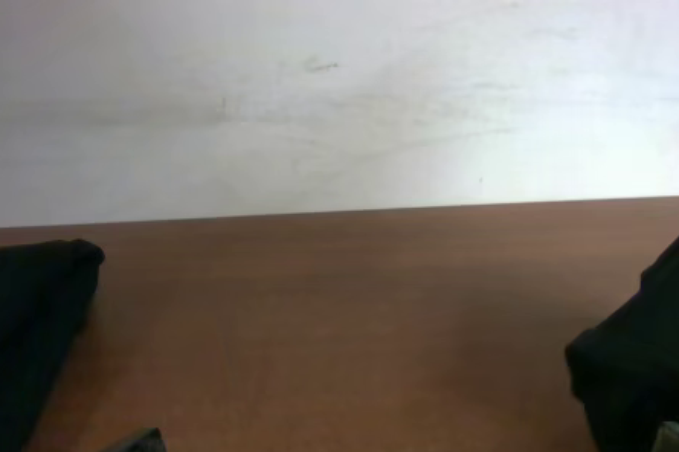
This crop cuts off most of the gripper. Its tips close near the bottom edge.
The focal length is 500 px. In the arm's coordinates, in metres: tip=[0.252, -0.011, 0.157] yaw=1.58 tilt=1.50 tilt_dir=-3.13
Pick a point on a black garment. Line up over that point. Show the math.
Black garment: at (6, 295)
Where the gripper would land: below the image
Error right in the image ≈ -0.270 m
Error up in the image ≈ 0.208 m
Image right, in the arm's axes = (cos(yaw), sin(yaw)) = (cos(1.58), sin(1.58)) = (-0.009, 1.000)
Image up, in the arm's axes = (-sin(yaw), cos(yaw)) = (-1.000, -0.009)
Move = error right · image right + error up · image up = -0.270 · (-0.009, 1.000) + 0.208 · (-1.000, -0.009) = (-0.206, -0.272) m
Goal = tip + move = (0.252, -0.011) + (-0.206, -0.272) = (0.046, -0.283) m
Length of the move = √((-0.206)² + (-0.272)²) = 0.341 m
Already lined up (within 0.02 m)? 0.341 ≥ 0.02, so no
